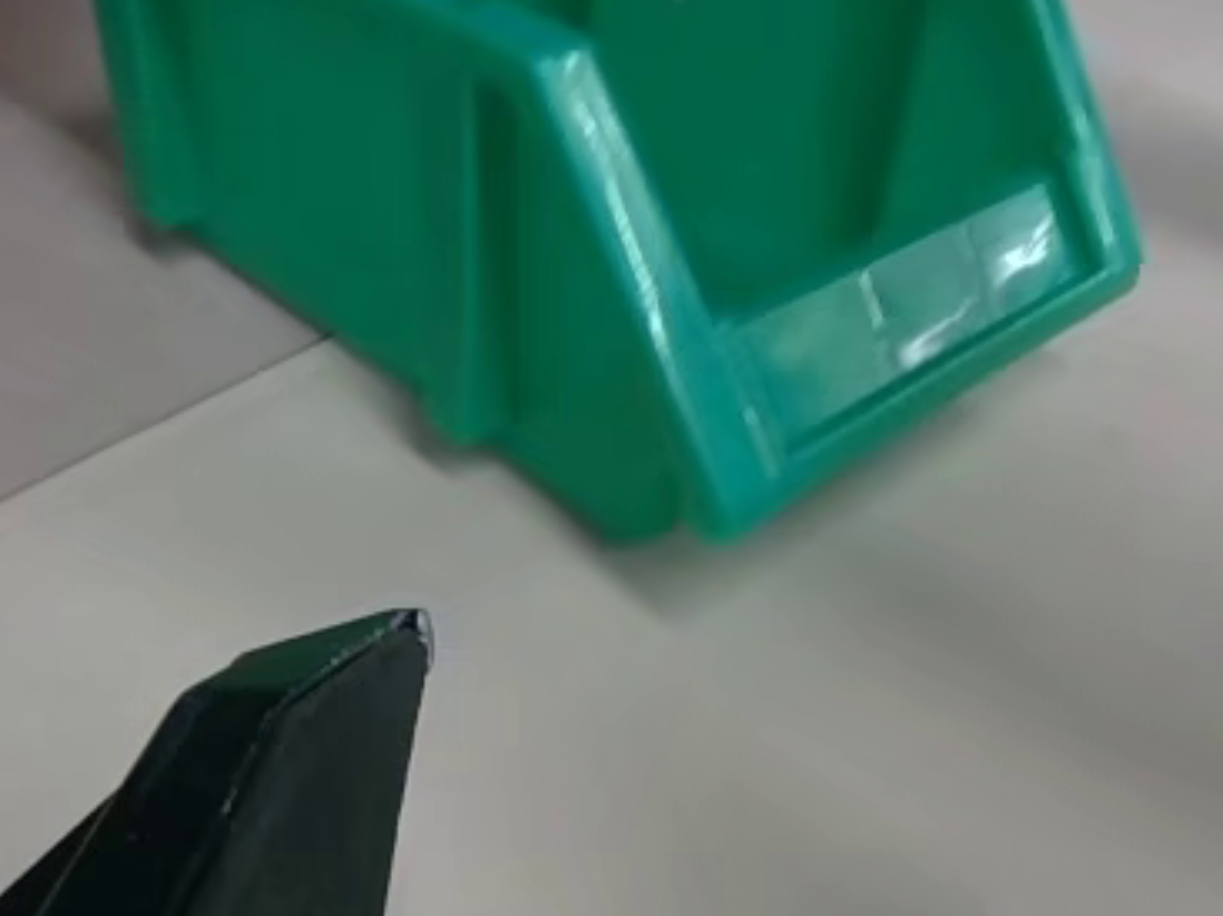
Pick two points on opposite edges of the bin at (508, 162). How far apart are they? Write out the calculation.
True span ≈ 17.5 cm
Edge pixels: (125, 162), (1114, 162)
Apparent span = 1114 − 125 = 989 px
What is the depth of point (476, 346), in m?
0.19
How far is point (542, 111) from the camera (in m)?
0.16
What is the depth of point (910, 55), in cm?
23.2
